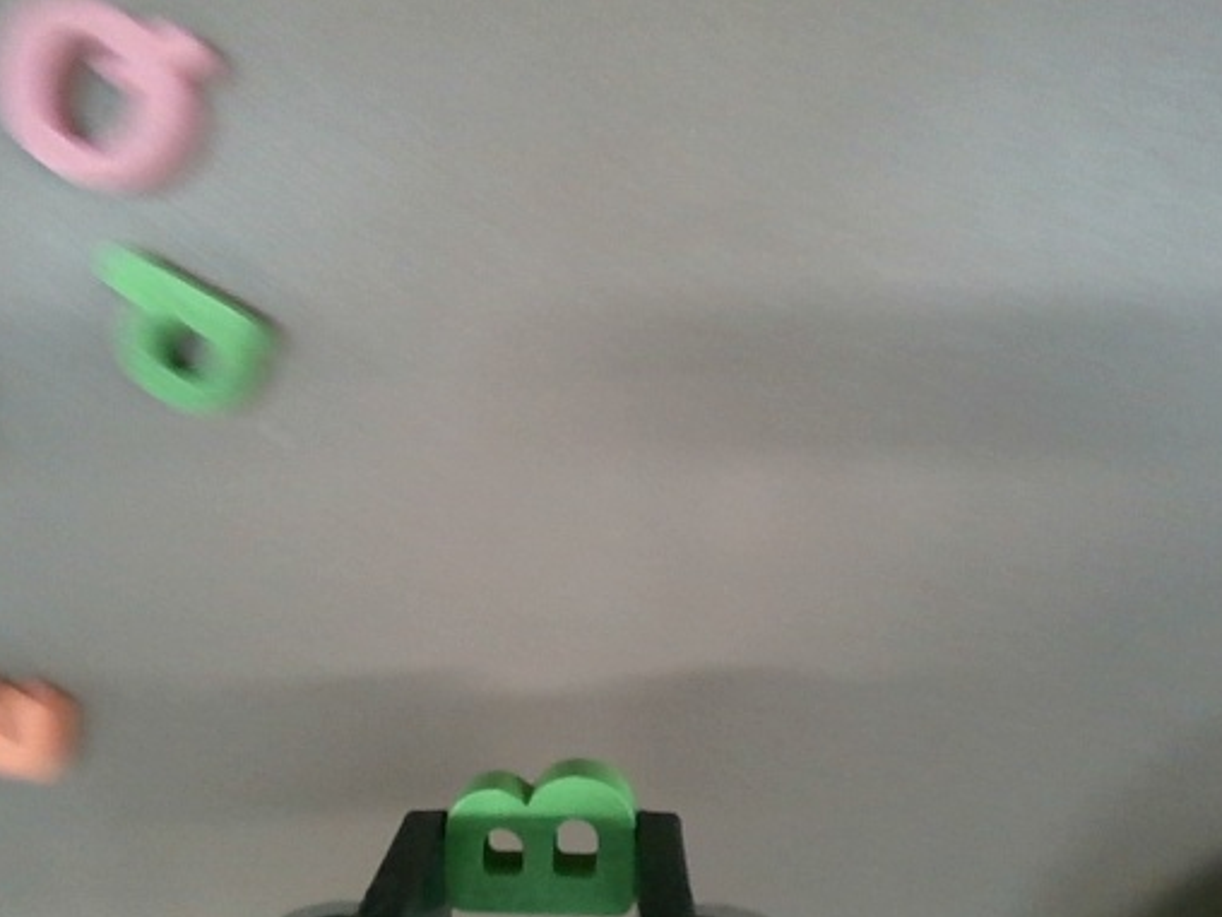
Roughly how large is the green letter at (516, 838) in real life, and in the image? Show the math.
True size: about 3.1 cm
Edge pixels: (446, 838), (633, 838)
Size in pixels = 633 - 446 = 187 px
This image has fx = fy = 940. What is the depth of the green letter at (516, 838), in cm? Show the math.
Distance = focal length * true size / size in pixels = 940 * 3.1 / 187 = 15.6 cm
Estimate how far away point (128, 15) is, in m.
0.169
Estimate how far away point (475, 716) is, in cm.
21.6
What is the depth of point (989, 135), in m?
0.182
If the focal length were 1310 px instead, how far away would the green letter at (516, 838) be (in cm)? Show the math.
Distance = focal length * true size / size in pixels = 1310 * 3.1 / 187 = 21.7 cm
